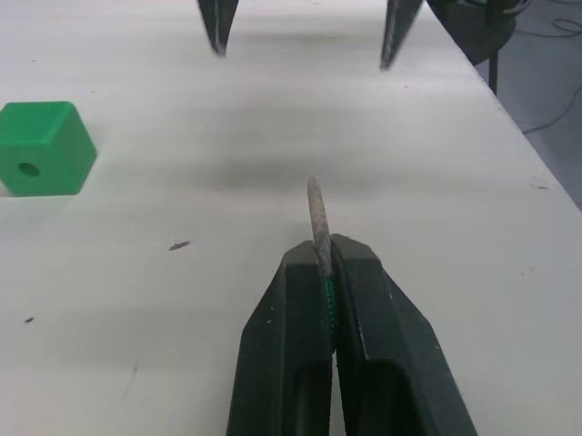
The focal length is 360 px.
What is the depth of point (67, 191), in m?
0.152
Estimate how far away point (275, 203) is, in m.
0.148
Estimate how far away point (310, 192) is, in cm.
13.9
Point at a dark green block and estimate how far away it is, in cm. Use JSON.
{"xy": [44, 148], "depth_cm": 13.6}
